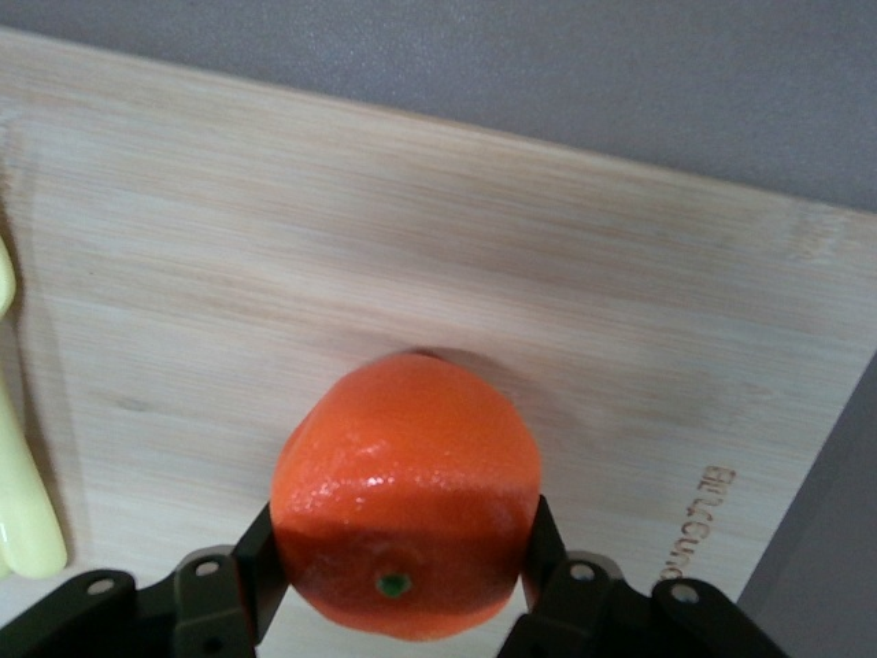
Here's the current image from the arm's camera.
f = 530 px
**For a robot that picked up the wooden cutting board near (226, 240), which way would it carry it to reach the orange near (406, 483), left or right in the frame?**
Right.

**Is the orange near (406, 483) over 9.1 cm across?**
Nope.

**Which way in the image, up or down, should the robot move the wooden cutting board near (226, 240) to put it at the orange near (406, 483)?**
Down.

